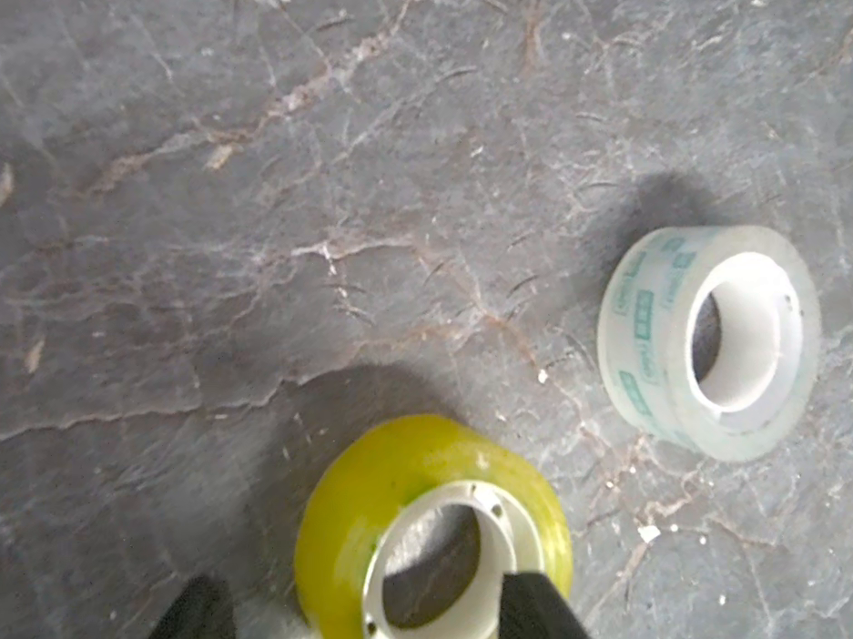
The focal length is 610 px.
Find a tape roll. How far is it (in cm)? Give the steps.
Pixel: (727, 412)
Edges: (597, 343), (819, 343)
Size in the image = 819 - 597 = 222 px
True size ≈ 4.9 cm
Depth = focal length · true size / size in the image = 610 · 4.9 / 222 = 13.5 cm
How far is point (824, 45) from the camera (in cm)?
16.2
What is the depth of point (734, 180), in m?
0.151
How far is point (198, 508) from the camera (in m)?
0.106
